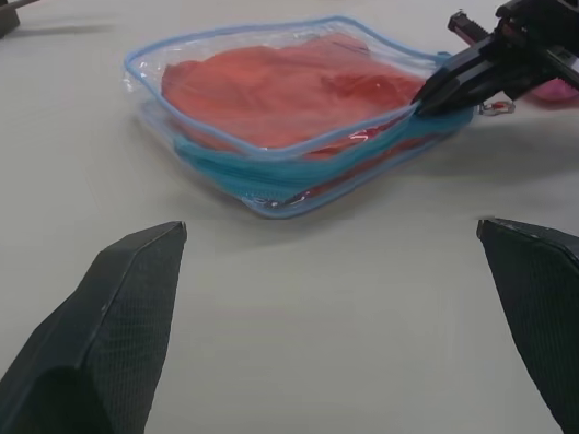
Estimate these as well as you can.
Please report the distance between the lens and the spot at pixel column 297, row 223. 237 millimetres.
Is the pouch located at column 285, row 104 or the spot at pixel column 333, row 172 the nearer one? The spot at pixel column 333, row 172.
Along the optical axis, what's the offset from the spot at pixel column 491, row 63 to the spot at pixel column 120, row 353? -206 millimetres.
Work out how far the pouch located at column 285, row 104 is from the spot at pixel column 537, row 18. 159 millimetres.
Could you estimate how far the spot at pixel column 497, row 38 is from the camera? 272 millimetres.
